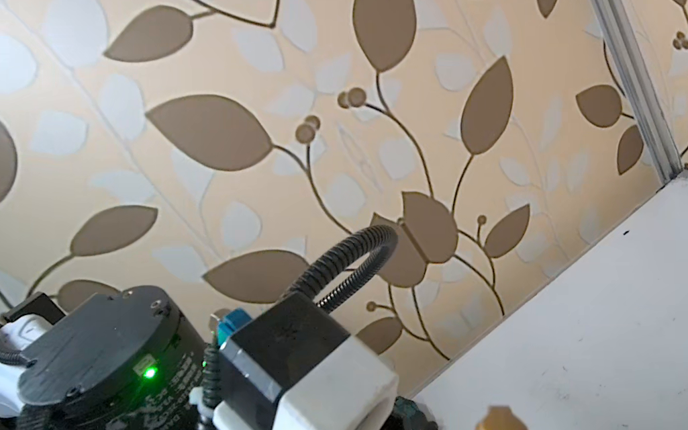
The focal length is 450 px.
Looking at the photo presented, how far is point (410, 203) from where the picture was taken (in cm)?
73.7

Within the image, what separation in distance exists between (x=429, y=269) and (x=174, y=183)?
1.310 ft

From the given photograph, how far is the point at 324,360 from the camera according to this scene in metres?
0.14

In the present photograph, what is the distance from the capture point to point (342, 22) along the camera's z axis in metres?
0.68

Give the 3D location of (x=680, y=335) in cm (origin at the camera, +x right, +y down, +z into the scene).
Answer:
(40.0, 13.6, 46.0)

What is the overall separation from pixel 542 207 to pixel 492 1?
13.22 inches

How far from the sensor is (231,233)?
2.385 feet

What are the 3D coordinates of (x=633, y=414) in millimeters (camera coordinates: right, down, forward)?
(315, 205, 431)

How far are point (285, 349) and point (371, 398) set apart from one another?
0.097 ft

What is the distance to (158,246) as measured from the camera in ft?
2.38

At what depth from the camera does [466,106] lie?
71.1 cm

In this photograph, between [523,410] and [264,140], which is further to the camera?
[264,140]

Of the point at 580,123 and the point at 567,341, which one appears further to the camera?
the point at 580,123

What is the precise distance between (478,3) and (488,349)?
20.19 inches

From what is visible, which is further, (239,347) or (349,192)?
(349,192)

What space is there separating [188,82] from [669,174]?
0.81 meters

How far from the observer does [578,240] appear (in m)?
0.78

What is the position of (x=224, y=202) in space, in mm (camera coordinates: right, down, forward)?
(-163, -17, 717)

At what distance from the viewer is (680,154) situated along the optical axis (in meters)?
0.71

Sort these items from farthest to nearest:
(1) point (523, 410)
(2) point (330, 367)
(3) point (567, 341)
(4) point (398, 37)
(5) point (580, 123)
(5) point (580, 123), (4) point (398, 37), (3) point (567, 341), (1) point (523, 410), (2) point (330, 367)

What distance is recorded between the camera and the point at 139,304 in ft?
0.74

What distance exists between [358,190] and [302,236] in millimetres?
109

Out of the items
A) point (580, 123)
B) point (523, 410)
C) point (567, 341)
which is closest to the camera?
point (523, 410)
